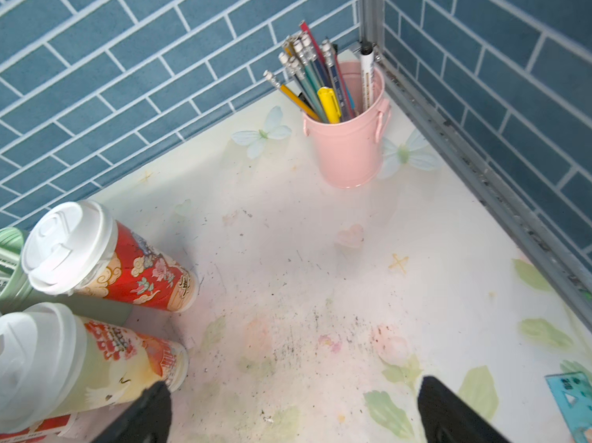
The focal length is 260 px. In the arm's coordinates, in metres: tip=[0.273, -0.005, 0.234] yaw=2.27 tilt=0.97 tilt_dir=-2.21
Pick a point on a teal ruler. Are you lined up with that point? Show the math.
Teal ruler: at (587, 418)
Going straight down, the gripper lands at: (353, 387)
Error right in the image ≈ 0.199 m
Error up in the image ≈ -0.020 m
Image right, in the arm's axes = (cos(yaw), sin(yaw)) = (cos(2.27), sin(2.27)) = (-0.644, 0.765)
Image up, in the arm's axes = (-sin(yaw), cos(yaw)) = (-0.765, -0.644)
Move = error right × image right + error up × image up = 0.199 × (-0.644, 0.765) + (-0.020) × (-0.765, -0.644) = (-0.113, 0.165) m
Target = tip + move = (0.273, -0.005) + (-0.113, 0.165) = (0.160, 0.160) m
Length of the move = √((-0.113)² + 0.165²) = 0.200 m
Lined up (within 0.02 m)? 0.200 ≥ 0.02, so no
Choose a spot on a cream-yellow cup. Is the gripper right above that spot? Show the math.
Cream-yellow cup: at (70, 362)
Going straight down, the gripper lands at: (353, 387)
Error right in the image ≈ -0.196 m
Error up in the image ≈ 0.014 m
Image right, in the arm's axes = (cos(yaw), sin(yaw)) = (cos(2.27), sin(2.27)) = (-0.644, 0.765)
Image up, in the arm's axes = (-sin(yaw), cos(yaw)) = (-0.765, -0.644)
Move = error right × image right + error up × image up = -0.196 × (-0.644, 0.765) + 0.014 × (-0.765, -0.644) = (0.116, -0.159) m
Target = tip + move = (0.273, -0.005) + (0.116, -0.159) = (0.389, -0.164) m
Length of the move = √(0.116² + (-0.159)²) = 0.197 m
Lined up (within 0.02 m)? 0.197 ≥ 0.02, so no
